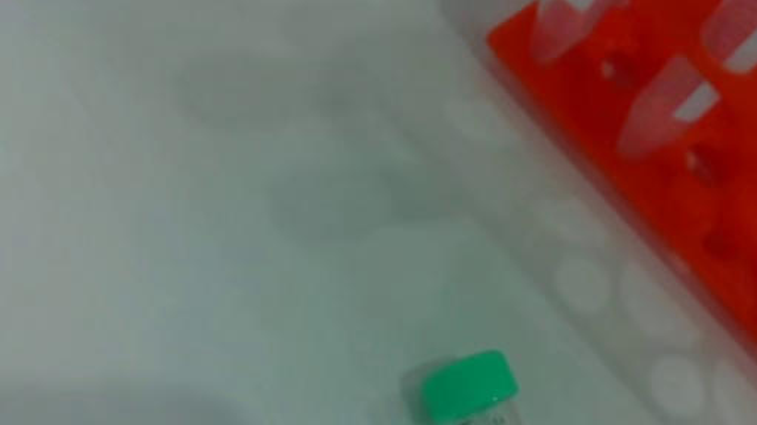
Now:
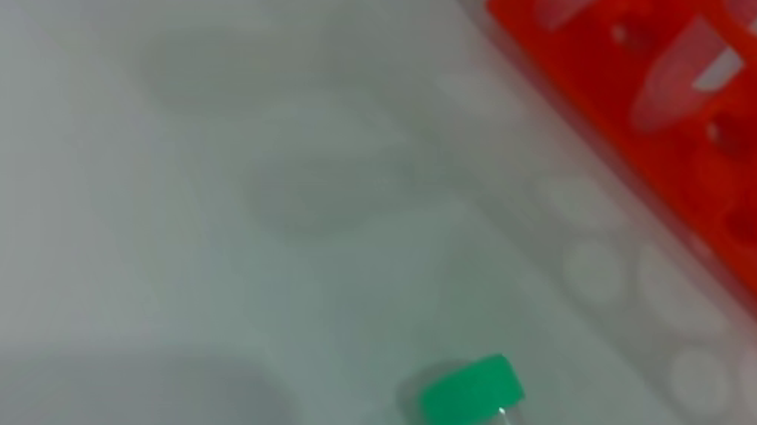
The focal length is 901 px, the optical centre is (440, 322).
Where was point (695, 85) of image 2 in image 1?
[675, 115]
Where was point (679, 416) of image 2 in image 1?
[657, 418]
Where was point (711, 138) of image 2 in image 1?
[690, 165]
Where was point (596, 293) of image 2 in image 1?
[583, 303]
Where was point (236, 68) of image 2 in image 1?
[259, 89]
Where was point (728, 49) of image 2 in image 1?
[705, 83]
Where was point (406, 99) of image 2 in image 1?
[413, 122]
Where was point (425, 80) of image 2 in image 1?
[431, 105]
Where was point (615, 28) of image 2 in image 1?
[604, 64]
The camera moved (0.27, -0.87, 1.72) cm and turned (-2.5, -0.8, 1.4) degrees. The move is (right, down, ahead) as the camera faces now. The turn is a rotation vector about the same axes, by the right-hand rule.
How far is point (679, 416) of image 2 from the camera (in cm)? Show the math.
In image 1: (657, 418)
Lens distortion: small
With the camera's turn undone = (657, 418) rotated by (2.5, 0.8, -1.4) degrees = (671, 373)
Parallax in y = 373 - 416 = -43 px
Pixels from centre = 373 - 322 = 51 px
Depth = (focal length · move down - pixels from centre · move ahead) / parallax = (901 · (-0.87) - 51 · 1.72) / (-43) = (-783.87 - 87.72) / (-43) = -871.59 / (-43) = 20.3 cm
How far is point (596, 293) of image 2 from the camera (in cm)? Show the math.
In image 1: (583, 303)
Lens distortion: small
With the camera's turn undone = (583, 303) rotated by (2.5, 0.8, -1.4) degrees = (595, 260)
Parallax in y = 260 - 293 = -33 px
Pixels from centre = 260 - 322 = -62 px
Depth = (focal length · move down - pixels from centre · move ahead) / parallax = (901 · (-0.87) - (-62) · 1.72) / (-33) = (-783.87 - (-106.64)) / (-33) = -677.23 / (-33) = 20.5 cm
